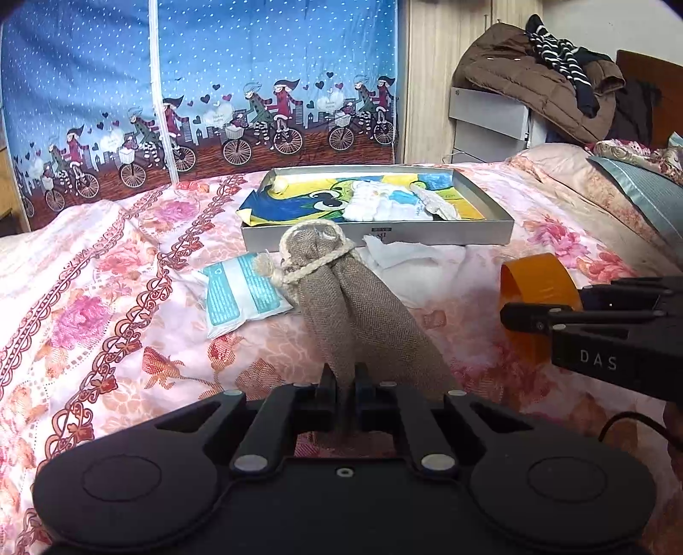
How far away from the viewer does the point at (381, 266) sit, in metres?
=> 0.368 metres.
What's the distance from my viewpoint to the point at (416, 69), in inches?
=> 40.2 inches.
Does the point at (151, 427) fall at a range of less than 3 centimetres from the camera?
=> No.
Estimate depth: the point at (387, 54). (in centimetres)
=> 97.9 centimetres.
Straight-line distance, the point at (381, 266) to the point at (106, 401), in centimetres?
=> 32.4 centimetres.
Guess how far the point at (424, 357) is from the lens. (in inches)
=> 5.9 inches.
